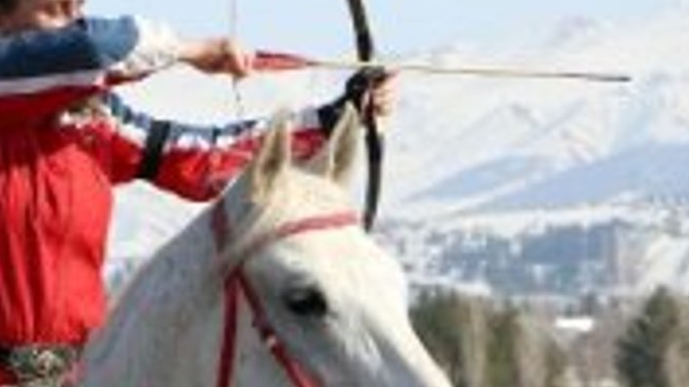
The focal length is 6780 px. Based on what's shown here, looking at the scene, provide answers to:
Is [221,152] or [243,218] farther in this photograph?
[221,152]

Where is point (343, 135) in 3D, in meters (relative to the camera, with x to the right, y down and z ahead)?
(0.00, -0.13, 15.40)

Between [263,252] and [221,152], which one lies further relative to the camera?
[221,152]

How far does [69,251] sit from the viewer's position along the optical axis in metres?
16.9

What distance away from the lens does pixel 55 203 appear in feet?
55.2

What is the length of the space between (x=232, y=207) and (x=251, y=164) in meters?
0.18

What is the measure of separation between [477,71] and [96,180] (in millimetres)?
1257

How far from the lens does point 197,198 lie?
17968 millimetres

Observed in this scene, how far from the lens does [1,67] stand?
16467 mm

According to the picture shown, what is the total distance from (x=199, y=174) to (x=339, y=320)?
3.31 metres

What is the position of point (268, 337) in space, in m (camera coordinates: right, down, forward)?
(-0.17, 0.32, 14.81)

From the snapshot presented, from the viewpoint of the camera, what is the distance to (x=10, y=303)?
16.8 m

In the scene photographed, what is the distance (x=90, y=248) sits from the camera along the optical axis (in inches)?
667

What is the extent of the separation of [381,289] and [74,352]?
257 centimetres

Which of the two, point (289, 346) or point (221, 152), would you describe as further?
point (221, 152)

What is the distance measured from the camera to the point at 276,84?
898 inches

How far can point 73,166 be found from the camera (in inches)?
669

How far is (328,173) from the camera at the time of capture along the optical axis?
15258 millimetres

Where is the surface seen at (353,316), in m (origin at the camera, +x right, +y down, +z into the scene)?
(0.02, 0.26, 14.56)

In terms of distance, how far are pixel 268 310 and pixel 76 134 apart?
237cm

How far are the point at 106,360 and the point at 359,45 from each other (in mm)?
1934
